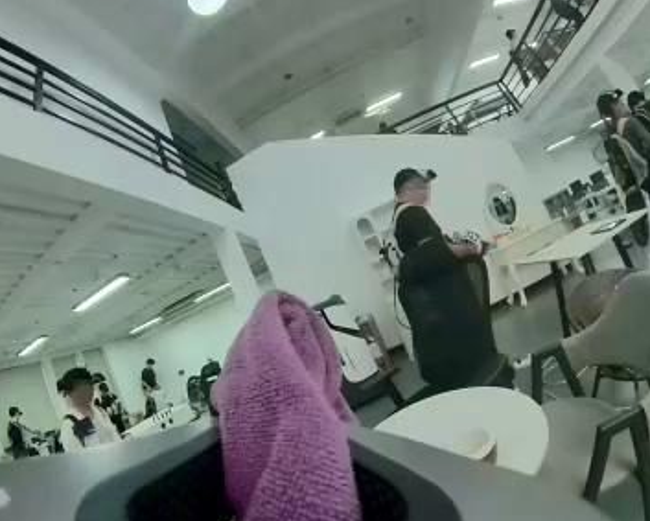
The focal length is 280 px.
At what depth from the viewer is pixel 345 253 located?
383.0 centimetres

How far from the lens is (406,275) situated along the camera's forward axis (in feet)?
4.907

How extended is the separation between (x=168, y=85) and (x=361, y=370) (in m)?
4.767

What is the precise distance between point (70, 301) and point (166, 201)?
268.4cm

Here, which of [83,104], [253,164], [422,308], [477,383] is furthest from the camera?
[253,164]

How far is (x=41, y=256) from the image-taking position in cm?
197.0

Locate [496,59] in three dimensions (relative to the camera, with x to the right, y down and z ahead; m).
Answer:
(3.556, -4.027, 4.720)

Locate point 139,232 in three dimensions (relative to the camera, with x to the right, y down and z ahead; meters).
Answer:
(-2.084, -0.350, 2.728)

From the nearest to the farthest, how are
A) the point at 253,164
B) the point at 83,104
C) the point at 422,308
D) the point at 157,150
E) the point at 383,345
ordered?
the point at 422,308 < the point at 83,104 < the point at 157,150 < the point at 383,345 < the point at 253,164

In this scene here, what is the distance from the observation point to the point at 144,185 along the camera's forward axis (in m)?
2.024

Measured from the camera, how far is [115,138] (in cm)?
220.0

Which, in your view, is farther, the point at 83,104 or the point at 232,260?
the point at 232,260

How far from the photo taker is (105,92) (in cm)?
231.3

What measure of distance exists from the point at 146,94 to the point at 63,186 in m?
2.903

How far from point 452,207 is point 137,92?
4.590 meters

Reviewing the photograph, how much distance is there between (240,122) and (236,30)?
2292 mm

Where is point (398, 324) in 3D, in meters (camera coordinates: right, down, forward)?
(0.937, 0.795, 3.455)

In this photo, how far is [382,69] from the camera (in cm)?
626.2

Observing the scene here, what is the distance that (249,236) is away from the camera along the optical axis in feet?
12.724

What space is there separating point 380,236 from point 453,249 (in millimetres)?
2467

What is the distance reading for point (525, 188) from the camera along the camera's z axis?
367.1 cm

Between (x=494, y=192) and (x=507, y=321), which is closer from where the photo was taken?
(x=507, y=321)

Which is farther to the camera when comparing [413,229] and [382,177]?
[382,177]
